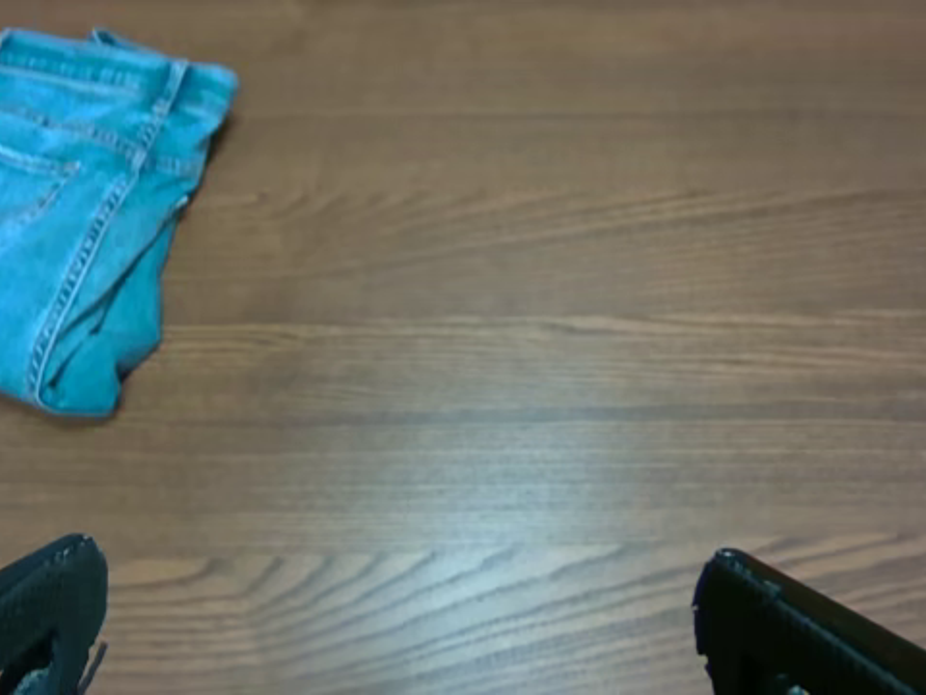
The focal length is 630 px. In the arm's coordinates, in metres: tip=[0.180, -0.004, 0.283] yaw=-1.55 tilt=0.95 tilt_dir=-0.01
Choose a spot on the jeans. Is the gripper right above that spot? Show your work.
Jeans: pixel (22, 222)
Where the gripper would land: (376, 651)
Gap right in the picture: about -0.253 m
Gap up in the picture: about 0.262 m
Picture right, in the arm's axes = (cos(yaw), sin(yaw)) = (cos(-1.55), sin(-1.55)) = (0.021, -1.000)
Picture up, in the arm's axes = (-sin(yaw), cos(yaw)) = (1.000, 0.021)
Move = gap right * picture right + gap up * picture up = -0.253 * (0.021, -1.000) + 0.262 * (1.000, 0.021) = (0.257, 0.259) m
Target = tip + move = (0.180, -0.004) + (0.257, 0.259) = (0.437, 0.255) m
Length of the move = sqrt(0.257^2 + 0.259^2) = 0.365 m
Lined up (within 0.02 m)? 0.365 >= 0.02, so no
